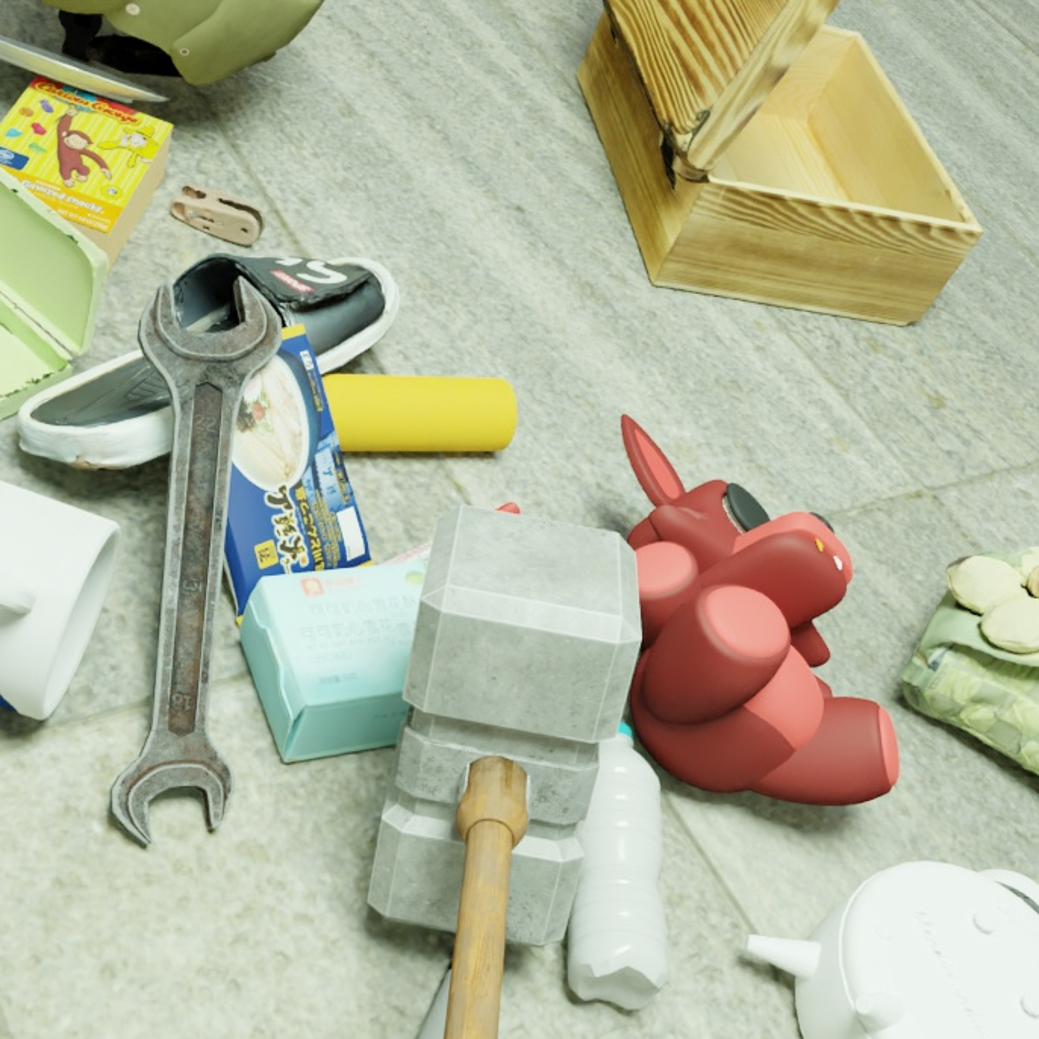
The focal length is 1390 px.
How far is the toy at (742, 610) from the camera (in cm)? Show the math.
Edge pixels: (625, 416), (884, 794)
True size ≈ 23.7 cm
Size in the image = √((884 − 625)² + (794 − 416)²) = 458 px
Depth = focal length × true size ÷ size in the image = 1390 × 23.7 ÷ 458 = 71.9 cm
